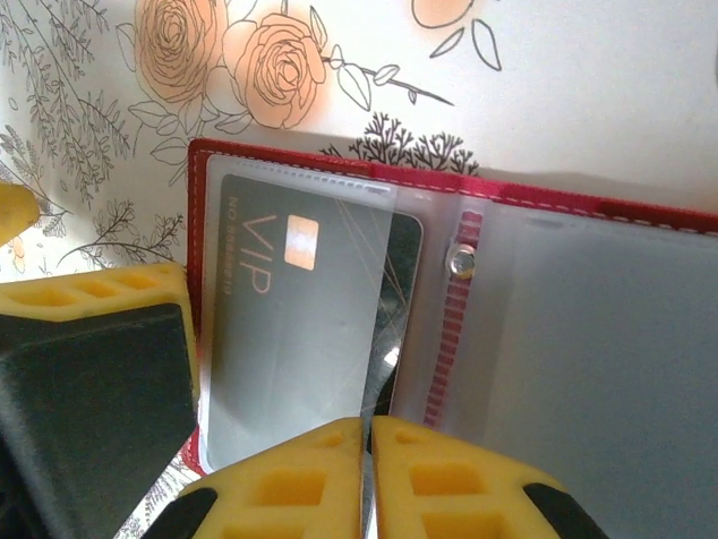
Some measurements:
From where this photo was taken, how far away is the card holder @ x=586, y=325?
0.079 m.
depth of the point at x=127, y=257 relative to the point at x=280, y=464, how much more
0.083 m.
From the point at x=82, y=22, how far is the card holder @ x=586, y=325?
0.176 m.
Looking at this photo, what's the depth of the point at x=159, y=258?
0.144 m.
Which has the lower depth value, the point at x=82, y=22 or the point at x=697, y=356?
The point at x=697, y=356.
